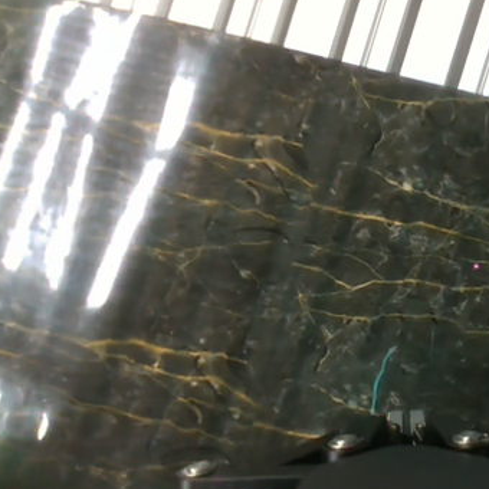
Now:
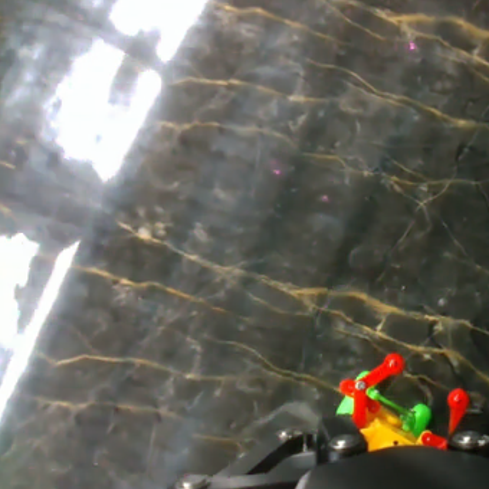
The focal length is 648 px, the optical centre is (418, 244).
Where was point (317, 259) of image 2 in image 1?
[102, 318]
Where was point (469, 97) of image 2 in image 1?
[211, 181]
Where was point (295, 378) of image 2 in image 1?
[95, 409]
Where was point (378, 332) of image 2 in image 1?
[156, 369]
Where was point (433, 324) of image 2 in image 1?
[197, 358]
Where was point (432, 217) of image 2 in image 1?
[189, 277]
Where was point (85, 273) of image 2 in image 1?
out of view
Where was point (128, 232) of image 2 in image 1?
out of view
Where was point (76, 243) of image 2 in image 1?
out of view
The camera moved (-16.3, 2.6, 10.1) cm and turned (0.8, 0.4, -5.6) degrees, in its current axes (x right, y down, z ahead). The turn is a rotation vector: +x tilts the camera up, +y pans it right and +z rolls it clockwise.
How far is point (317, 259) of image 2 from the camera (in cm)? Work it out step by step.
Match in image 1: (102, 318)
Lens distortion: small
With the camera's turn undone = (102, 318) rotated by (-0.8, -0.4, 5.6) degrees = (90, 296)
Shift in x = 90 − 317 = -227 px
Pixels from centre = 90 − 418 = -328 px
Depth = (focal length × move right − pixels from centre × move ahead) / shift = (648 × (-16.3) − (-328) × 10.1) / (-227) = (-10562.4 − (-3312.8)) / (-227) = -7249.6 / (-227) = 31.9 cm
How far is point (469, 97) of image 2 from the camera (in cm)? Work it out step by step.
Match in image 1: (211, 181)
Lens distortion: small
With the camera's turn undone = (211, 181) rotated by (-0.8, -0.4, 5.6) degrees = (213, 170)
Shift in x = 213 − 469 = -256 px
Pixels from centre = 213 − 418 = -205 px
Depth = (focal length × move right − pixels from centre × move ahead) / shift = (648 × (-16.3) − (-205) × 10.1) / (-256) = (-10562.4 − (-2070.5)) / (-256) = -8491.9 / (-256) = 33.2 cm
